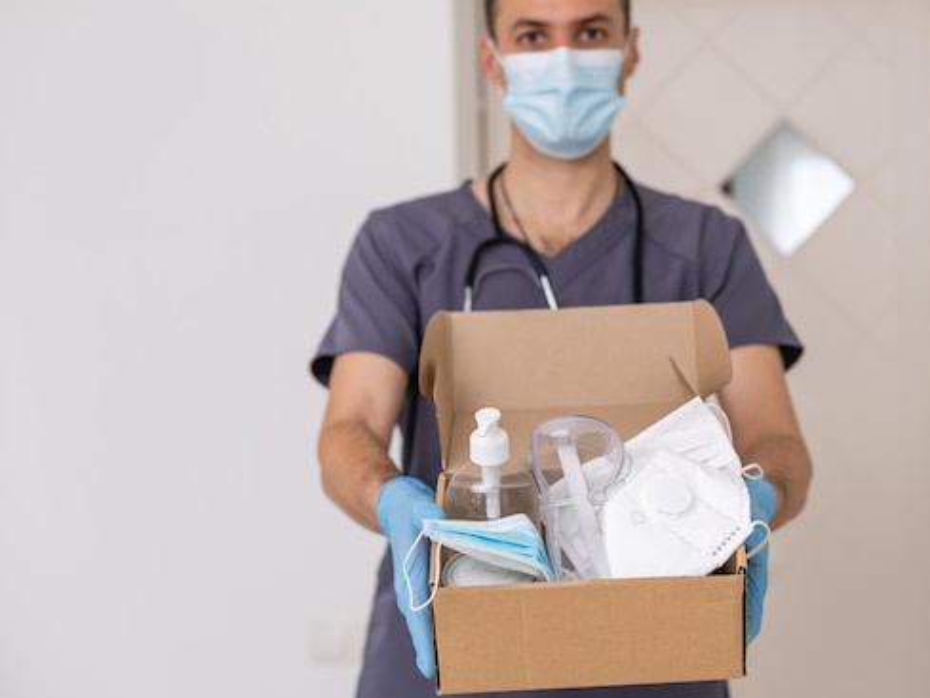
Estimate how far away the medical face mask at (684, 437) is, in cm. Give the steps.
Endpoints: (625, 445), (737, 453)
Real size ≈ 9.2 cm
Apparent size = √((737 − 625)² + (453 − 445)²) = 112 px
Focal length ≈ 1220 px
Depth = focal length × real size ÷ apparent size = 1220 × 9.2 ÷ 112 = 100.2 cm
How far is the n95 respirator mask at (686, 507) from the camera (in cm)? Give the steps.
Endpoints: (602, 519), (751, 519)
Real size ≈ 11.0 cm
Apparent size = 751 − 602 = 149 px
Depth = focal length × real size ÷ apparent size = 1220 × 11.0 ÷ 149 = 90.1 cm
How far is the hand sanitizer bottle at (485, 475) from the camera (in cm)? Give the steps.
Endpoints: (490, 406), (490, 520)
Real size ≈ 8.7 cm
Apparent size = 520 − 406 = 114 px
Depth = focal length × real size ÷ apparent size = 1220 × 8.7 ÷ 114 = 93.1 cm
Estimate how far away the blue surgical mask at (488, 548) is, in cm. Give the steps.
Endpoints: (402, 571), (542, 539)
Real size ≈ 9.9 cm
Apparent size = √((542 − 402)² + (571 − 539)²) = 144 px
Depth = focal length × real size ÷ apparent size = 1220 × 9.9 ÷ 144 = 83.9 cm
